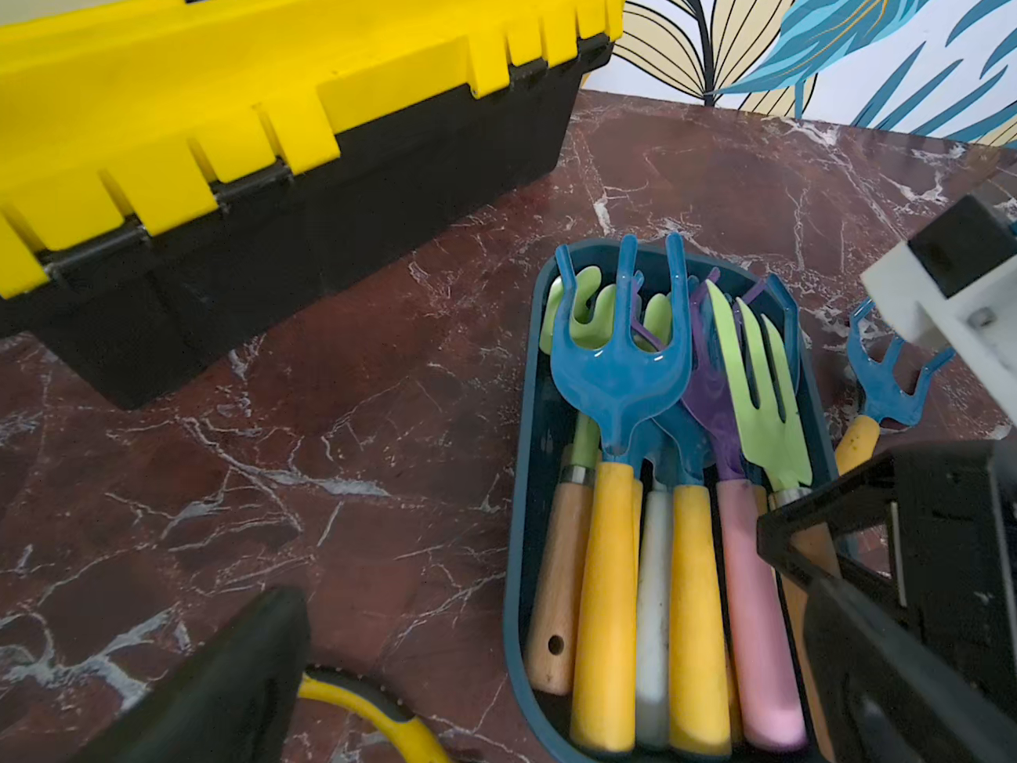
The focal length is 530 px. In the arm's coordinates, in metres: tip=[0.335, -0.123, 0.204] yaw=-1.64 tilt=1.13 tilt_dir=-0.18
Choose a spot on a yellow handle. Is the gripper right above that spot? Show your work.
Yellow handle: at (877, 384)
Going straight down, the gripper lands at: (454, 684)
Offset right in the image ≈ 0.278 m
Offset up in the image ≈ 0.170 m
Image right, in the arm's axes = (cos(yaw), sin(yaw)) = (cos(-1.64), sin(-1.64)) = (-0.069, -0.998)
Image up, in the arm's axes = (-sin(yaw), cos(yaw)) = (0.998, -0.069)
Move = offset right × image right + offset up × image up = 0.278 × (-0.069, -0.998) + 0.170 × (0.998, -0.069) = (0.150, -0.289) m
Goal = tip + move = (0.335, -0.123) + (0.150, -0.289) = (0.485, -0.412) m
Distance to move = √(0.150² + (-0.289)²) = 0.326 m
Lined up (within 0.02 m)? 0.326 ≥ 0.02, so no
